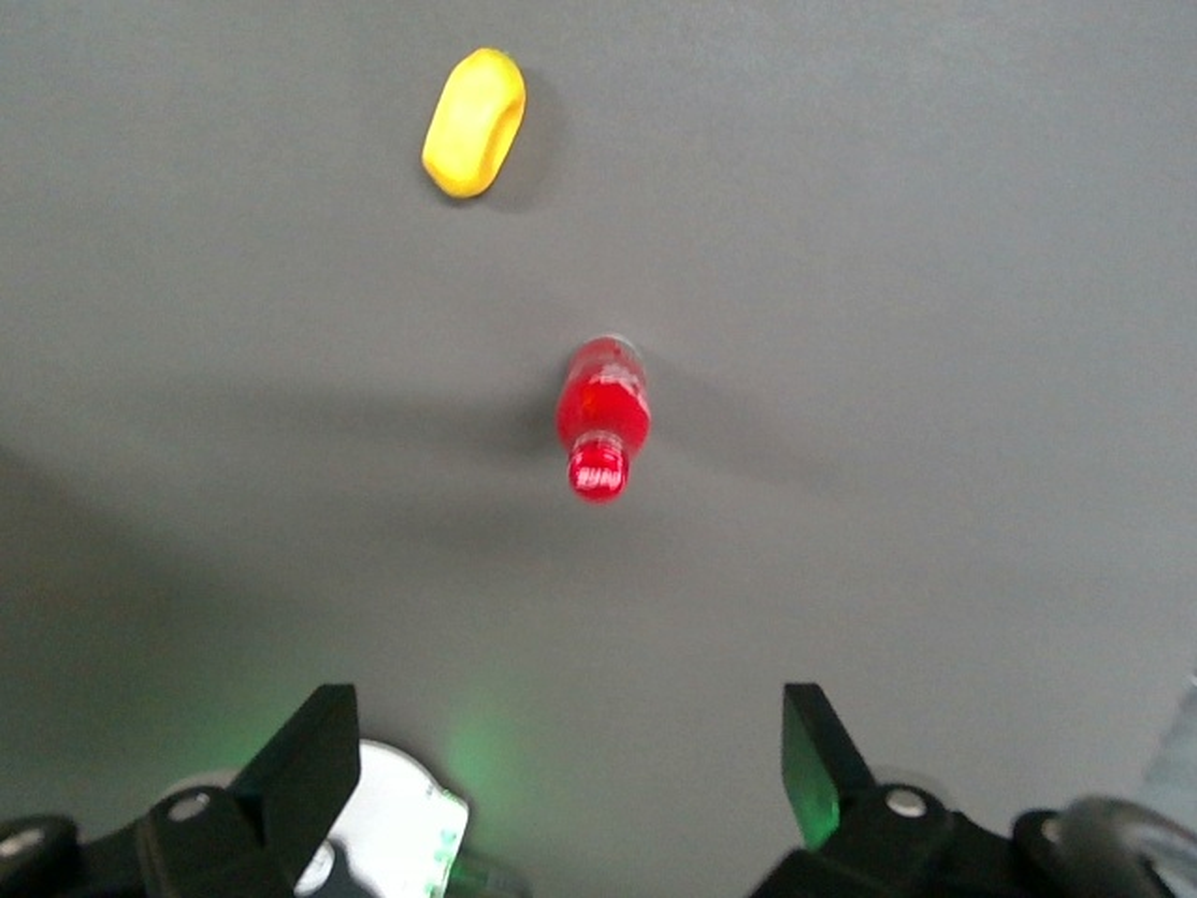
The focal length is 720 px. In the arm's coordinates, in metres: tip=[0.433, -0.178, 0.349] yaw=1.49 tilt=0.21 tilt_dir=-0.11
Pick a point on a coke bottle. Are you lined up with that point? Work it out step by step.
Coke bottle: pixel (603, 414)
Going straight down, the gripper lands at: (590, 408)
Offset right in the image ≈ 0.006 m
Offset up in the image ≈ -0.004 m
Image right, in the arm's axes = (cos(yaw), sin(yaw)) = (cos(1.49), sin(1.49)) = (0.081, 0.997)
Image up, in the arm's axes = (-sin(yaw), cos(yaw)) = (-0.997, 0.081)
Move = offset right × image right + offset up × image up = 0.006 × (0.081, 0.997) + (-0.004) × (-0.997, 0.081) = (0.004, 0.006) m
New position = tip + move = (0.433, -0.178) + (0.004, 0.006) = (0.437, -0.172) m
Distance to move = √(0.004² + 0.006²) = 0.007 m
Lined up (within 0.02 m)? 0.007 < 0.02, so yes
